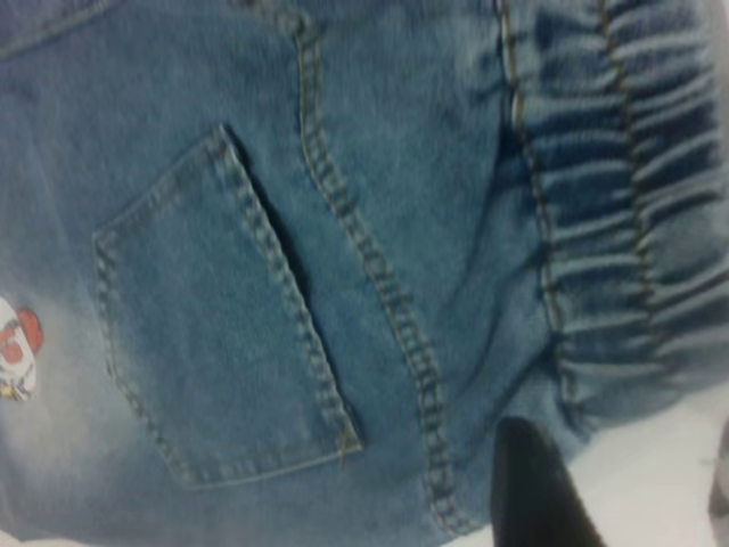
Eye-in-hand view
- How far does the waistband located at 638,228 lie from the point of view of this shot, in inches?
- 5.9 inches
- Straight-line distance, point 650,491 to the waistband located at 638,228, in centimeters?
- 7.5 centimeters
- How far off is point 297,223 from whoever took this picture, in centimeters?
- 21.8 centimeters
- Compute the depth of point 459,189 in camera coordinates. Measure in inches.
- 6.8 inches
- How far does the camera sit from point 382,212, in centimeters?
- 19.1 centimeters
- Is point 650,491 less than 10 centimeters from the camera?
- no
